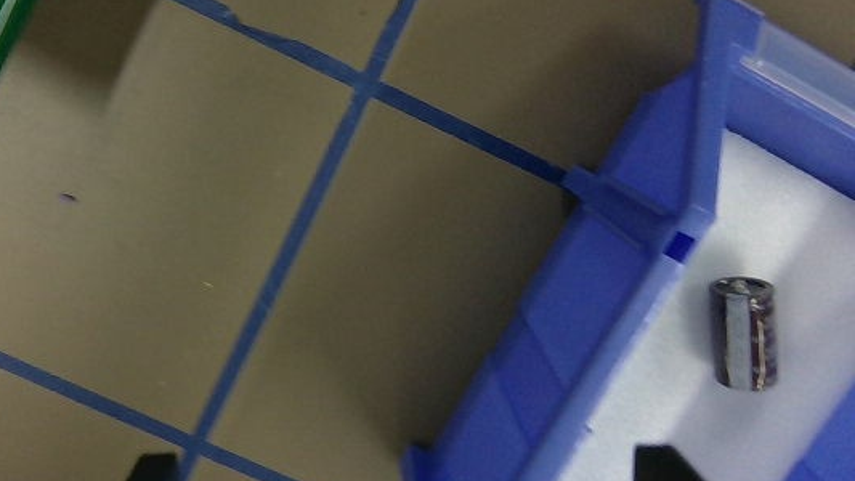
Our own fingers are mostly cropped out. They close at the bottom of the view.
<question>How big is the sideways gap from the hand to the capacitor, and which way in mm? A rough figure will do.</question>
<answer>That's 203 millimetres right.</answer>
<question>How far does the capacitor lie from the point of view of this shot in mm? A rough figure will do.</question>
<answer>Around 401 millimetres.</answer>
